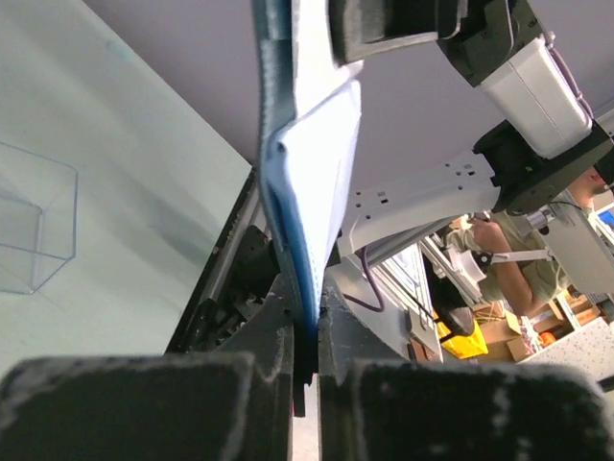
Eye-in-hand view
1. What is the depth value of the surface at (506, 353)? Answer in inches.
137.6 in.
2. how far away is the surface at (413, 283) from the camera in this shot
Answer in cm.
105.4 cm.
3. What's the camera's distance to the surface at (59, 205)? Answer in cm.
39.8 cm.
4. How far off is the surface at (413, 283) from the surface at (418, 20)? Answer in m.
0.950 m.
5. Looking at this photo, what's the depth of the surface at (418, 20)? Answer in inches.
6.2 in.
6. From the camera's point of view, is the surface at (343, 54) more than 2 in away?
Yes.
